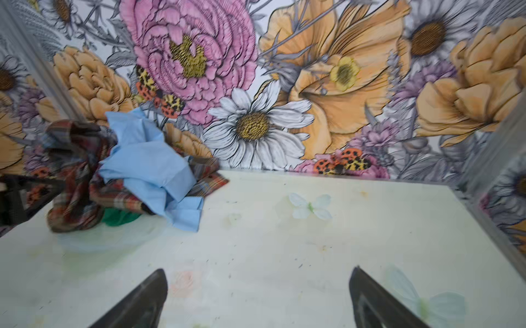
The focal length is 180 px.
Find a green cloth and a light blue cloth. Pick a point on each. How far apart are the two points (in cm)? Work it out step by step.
Green cloth: at (116, 217), depth ~ 46.1 cm
Light blue cloth: at (156, 173), depth ~ 45.1 cm
Difference across the image ~ 14.8 cm
Depth difference = 46.1 - 45.1 = 1.0 cm
Straight-line distance = sqrt(difference across the image**2 + depth difference**2) = sqrt(14.8**2 + 1.0**2) = 14.8 cm
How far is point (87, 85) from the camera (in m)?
0.580
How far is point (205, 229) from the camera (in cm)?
43.1
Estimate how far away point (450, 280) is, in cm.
30.9
